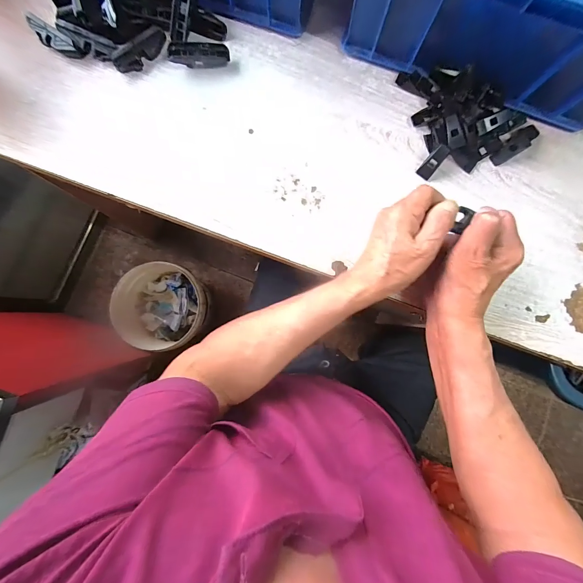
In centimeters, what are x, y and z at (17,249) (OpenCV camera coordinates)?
(-107.2, -16.4, 113.3)

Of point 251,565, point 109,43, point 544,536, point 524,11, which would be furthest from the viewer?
point 109,43

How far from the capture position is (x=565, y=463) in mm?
1050

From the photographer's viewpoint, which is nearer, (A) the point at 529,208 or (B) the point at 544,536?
(B) the point at 544,536

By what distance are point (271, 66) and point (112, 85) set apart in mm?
203

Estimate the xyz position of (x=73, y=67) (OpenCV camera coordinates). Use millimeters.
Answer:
(-275, -282, 364)

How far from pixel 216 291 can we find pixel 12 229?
793 mm

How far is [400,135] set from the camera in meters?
0.371

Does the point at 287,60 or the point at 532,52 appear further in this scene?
the point at 287,60

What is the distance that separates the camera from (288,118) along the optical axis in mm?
371

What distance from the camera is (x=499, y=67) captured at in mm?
336

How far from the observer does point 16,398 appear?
41.7 cm

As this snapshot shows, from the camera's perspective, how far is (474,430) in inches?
10.82

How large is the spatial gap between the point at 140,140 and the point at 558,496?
0.578m

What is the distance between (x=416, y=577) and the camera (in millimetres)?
180

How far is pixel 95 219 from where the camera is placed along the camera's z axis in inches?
42.47

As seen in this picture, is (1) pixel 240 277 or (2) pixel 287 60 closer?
(2) pixel 287 60

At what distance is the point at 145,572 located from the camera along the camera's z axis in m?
0.149

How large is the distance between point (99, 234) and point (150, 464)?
1.146 m

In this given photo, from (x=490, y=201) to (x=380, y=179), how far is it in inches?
5.56

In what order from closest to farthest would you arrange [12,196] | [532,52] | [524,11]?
[524,11] < [532,52] < [12,196]

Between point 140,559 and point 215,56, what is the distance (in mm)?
484

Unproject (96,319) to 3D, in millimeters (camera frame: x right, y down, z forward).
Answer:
(-752, 107, 1114)
